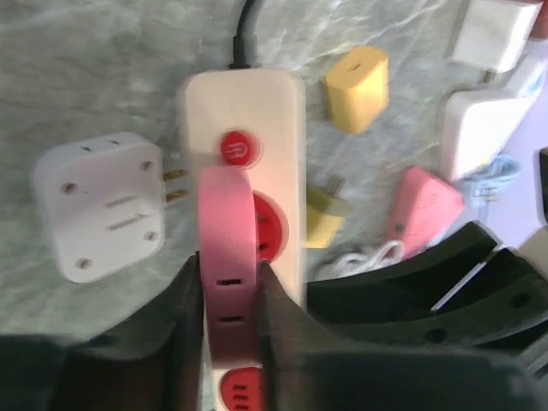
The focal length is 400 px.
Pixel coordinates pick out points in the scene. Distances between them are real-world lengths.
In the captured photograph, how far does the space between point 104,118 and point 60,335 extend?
122 millimetres

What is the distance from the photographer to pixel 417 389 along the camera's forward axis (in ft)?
0.105

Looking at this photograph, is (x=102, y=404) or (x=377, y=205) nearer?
(x=102, y=404)

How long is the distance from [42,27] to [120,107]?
44 millimetres

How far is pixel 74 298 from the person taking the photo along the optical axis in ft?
0.670

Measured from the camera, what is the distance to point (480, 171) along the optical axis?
0.545 meters

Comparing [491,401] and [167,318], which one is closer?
[491,401]

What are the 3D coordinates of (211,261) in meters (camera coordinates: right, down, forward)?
(-0.018, 0.017, 0.116)

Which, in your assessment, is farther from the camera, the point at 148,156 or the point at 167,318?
the point at 148,156

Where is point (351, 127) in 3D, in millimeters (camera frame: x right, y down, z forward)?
(55, -55, 290)

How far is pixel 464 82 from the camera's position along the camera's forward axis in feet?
1.564

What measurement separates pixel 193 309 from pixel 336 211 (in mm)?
241

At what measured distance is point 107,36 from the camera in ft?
0.520

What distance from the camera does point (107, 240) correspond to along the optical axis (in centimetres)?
18.2

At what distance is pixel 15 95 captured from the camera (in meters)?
0.143

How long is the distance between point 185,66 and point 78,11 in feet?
0.180

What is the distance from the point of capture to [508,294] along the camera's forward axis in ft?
0.523

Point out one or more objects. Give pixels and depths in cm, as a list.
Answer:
- white cube adapter (110, 218): 17.8 cm
- flat pink plug (228, 241): 11.6 cm
